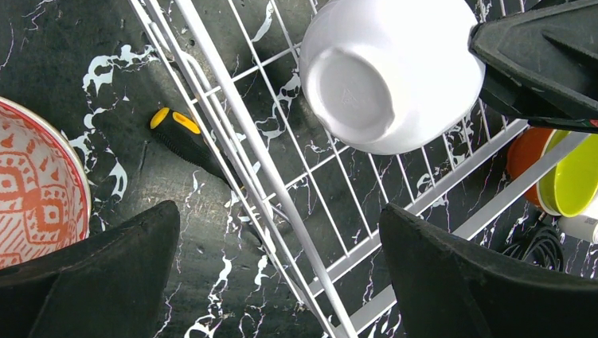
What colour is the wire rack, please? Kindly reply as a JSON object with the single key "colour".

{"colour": "white"}

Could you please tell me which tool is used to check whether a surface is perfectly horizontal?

A spirit level

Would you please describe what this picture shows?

A plain white bowl is tilted over a white wire rack on a dark marbled surface, with a red-and-white patterned bowl, a tool with a black and yellow handle, orange and yellow-green bowls and a coiled black cable around it.

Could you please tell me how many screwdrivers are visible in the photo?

One screwdriver

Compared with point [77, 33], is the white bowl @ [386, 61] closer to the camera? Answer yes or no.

yes

